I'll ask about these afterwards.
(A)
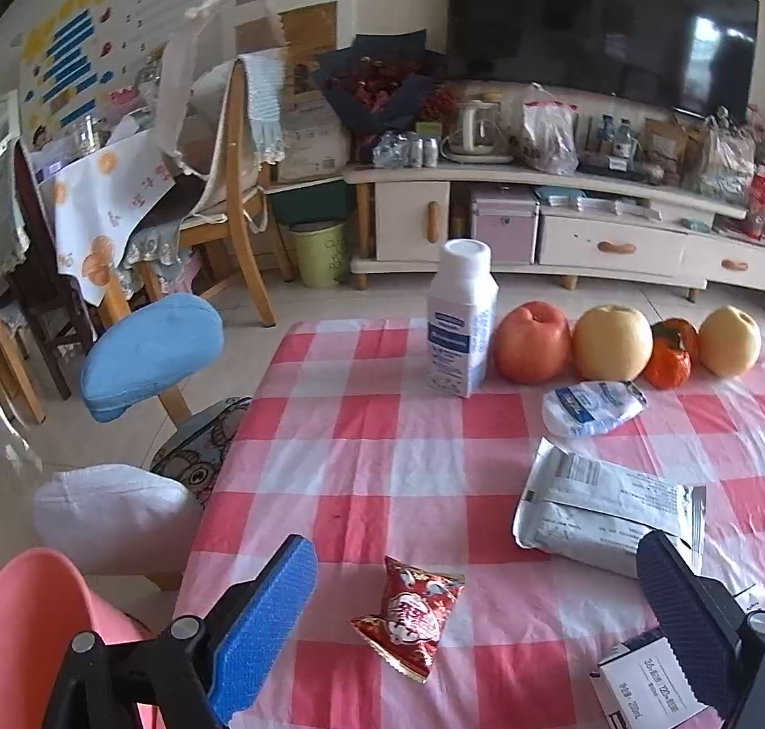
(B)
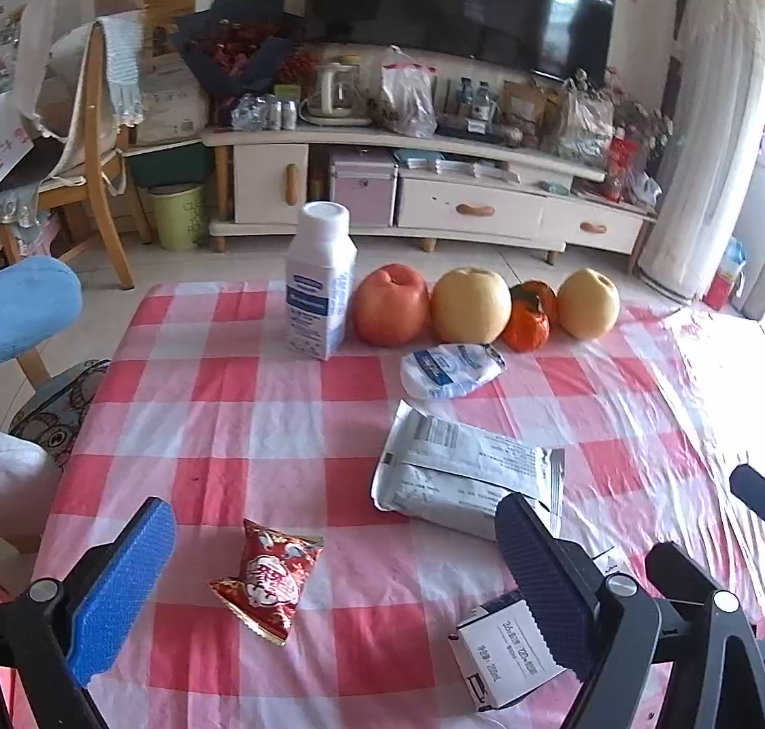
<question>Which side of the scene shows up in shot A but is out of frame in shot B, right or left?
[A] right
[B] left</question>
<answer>B</answer>
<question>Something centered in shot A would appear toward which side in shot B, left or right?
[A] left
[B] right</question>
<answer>A</answer>
